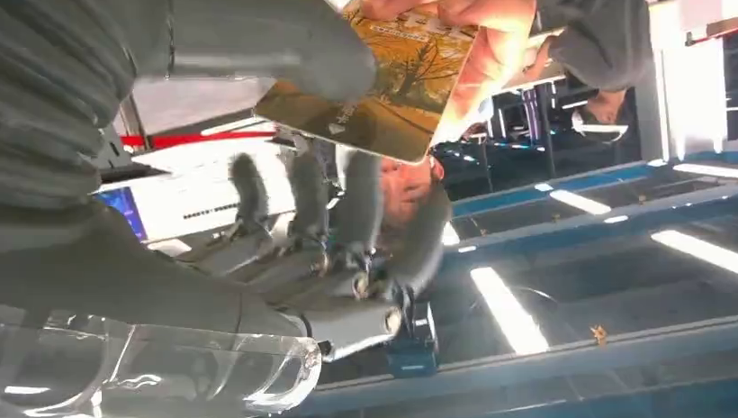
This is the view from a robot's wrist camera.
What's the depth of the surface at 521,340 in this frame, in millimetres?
Maybe 2520 millimetres.

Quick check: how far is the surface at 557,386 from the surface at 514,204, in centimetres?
Close to 291.9 centimetres.

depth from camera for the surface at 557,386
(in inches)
Maybe 89.5 inches.

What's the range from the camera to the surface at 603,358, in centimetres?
Maybe 219.0 centimetres.

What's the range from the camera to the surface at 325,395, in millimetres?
About 2417 millimetres.

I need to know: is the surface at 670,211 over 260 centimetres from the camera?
Yep.

